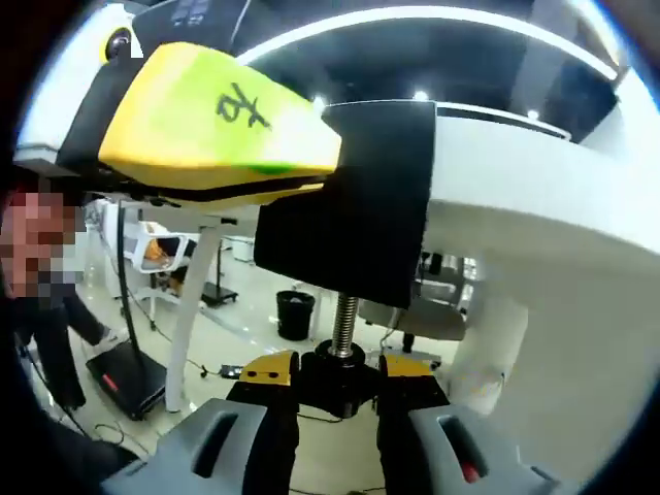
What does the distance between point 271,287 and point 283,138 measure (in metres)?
2.636

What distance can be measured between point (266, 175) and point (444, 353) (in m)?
1.646

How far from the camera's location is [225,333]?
1189 millimetres

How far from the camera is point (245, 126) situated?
0.035 meters

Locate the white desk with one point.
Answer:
(536, 195)

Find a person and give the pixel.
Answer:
[40,299]

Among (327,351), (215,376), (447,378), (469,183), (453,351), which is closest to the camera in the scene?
(469,183)

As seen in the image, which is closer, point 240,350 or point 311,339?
point 240,350

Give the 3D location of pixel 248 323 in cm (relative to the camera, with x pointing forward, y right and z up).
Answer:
(141.7, -65.8, -54.4)

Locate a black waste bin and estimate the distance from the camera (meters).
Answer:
(293,311), 1.318 meters

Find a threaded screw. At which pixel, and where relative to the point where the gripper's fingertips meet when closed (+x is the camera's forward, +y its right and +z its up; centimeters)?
(344, 310), offset (-4.1, -0.9, 3.0)

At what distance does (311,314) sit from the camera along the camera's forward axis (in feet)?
4.607

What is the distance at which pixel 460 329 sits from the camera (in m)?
0.758

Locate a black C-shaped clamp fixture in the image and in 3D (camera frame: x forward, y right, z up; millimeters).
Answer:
[351, 195], at (53, 3, 13)

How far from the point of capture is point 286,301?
1.333 meters

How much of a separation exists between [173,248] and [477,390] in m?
1.732

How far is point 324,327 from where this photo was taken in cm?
160.2

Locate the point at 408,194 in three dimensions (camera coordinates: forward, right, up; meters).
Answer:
(0.048, 0.016, 0.012)

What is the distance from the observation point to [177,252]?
1100 mm

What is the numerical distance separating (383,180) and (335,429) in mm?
894

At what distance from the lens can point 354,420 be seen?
2.199 ft

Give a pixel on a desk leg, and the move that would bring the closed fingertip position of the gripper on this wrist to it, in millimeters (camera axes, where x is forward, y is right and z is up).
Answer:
[188,310], offset (369, -443, -124)

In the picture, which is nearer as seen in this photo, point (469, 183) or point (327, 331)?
point (469, 183)
